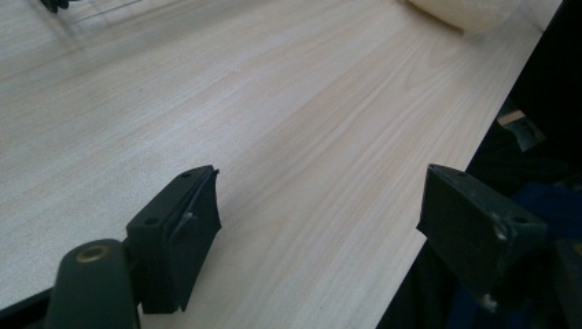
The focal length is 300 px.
### Range to the surface at (192, 151)?
Estimated at 13.8cm.

### What distance separates the surface at (238, 21) from the camera?
Approximately 17.5cm.

### Quick check: how far is the surface at (446, 76) from the surface at (448, 65)?
approx 1.4cm

### How far back from the surface at (299, 25) is the surface at (446, 76) along the optical axis?
It's 4.6cm farther away.

### Where along the depth axis is the surface at (262, 263), counting from the camera?
Its depth is about 13.3cm.

### In this image, which is closer: the surface at (448, 65) or the surface at (389, 177)?
Looks like the surface at (389, 177).

